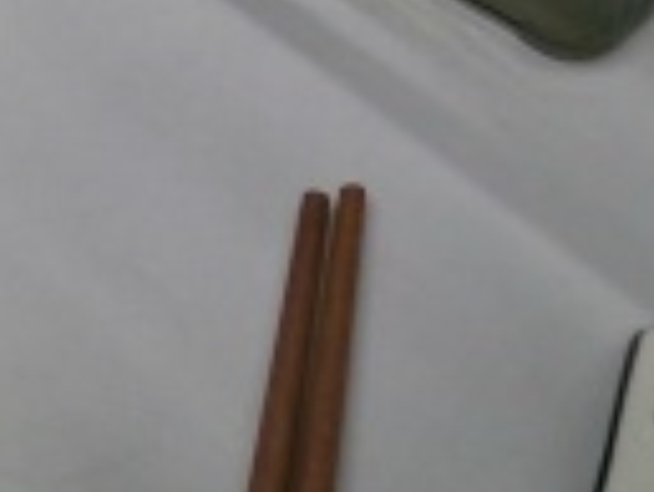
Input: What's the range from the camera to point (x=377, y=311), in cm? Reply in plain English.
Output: Point (x=377, y=311) is at a depth of 17.3 cm.
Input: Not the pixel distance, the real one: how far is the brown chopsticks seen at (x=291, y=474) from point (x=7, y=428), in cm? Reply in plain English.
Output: The distance separating the brown chopsticks seen at (x=291, y=474) and point (x=7, y=428) is roughly 4.2 cm.
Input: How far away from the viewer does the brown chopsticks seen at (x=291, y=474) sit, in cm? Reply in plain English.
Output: Looking through the camera, the brown chopsticks seen at (x=291, y=474) is about 15.8 cm away.
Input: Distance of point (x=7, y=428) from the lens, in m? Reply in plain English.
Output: The distance from the camera to point (x=7, y=428) is 0.160 m.
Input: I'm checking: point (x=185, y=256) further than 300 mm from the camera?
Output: No.
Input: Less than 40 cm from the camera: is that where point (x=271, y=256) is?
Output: Yes.
